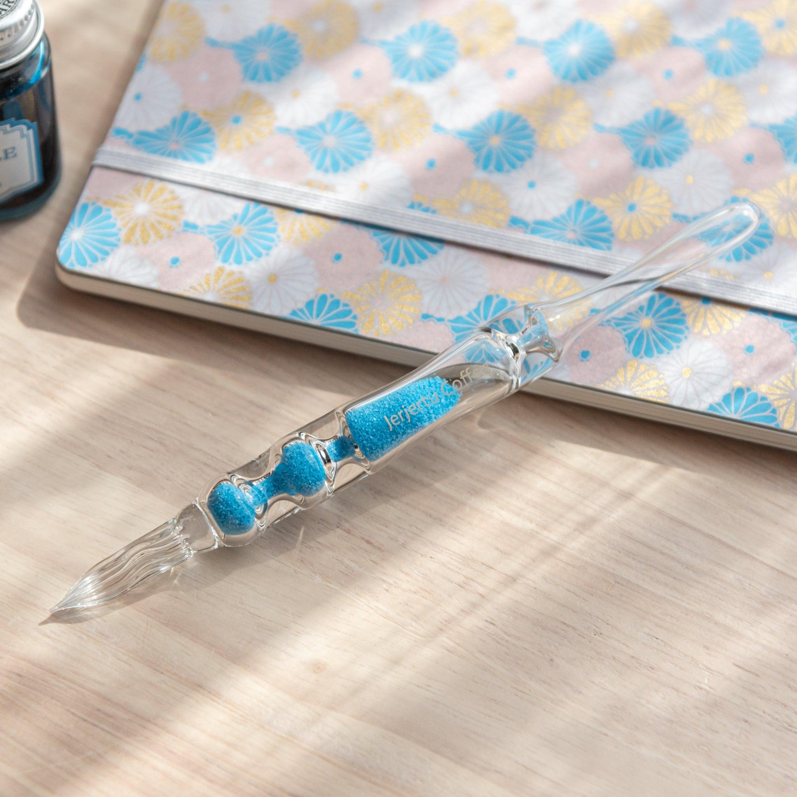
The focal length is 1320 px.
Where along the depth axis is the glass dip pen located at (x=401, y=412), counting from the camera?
26.1 centimetres

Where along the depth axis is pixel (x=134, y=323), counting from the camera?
28.7 centimetres

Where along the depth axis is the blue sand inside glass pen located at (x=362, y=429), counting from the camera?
26.0 centimetres

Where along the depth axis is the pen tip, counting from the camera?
25.7 centimetres

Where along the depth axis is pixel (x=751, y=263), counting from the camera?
29.2 centimetres

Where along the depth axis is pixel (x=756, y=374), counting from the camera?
28.1 centimetres

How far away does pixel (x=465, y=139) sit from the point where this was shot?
30.3 centimetres

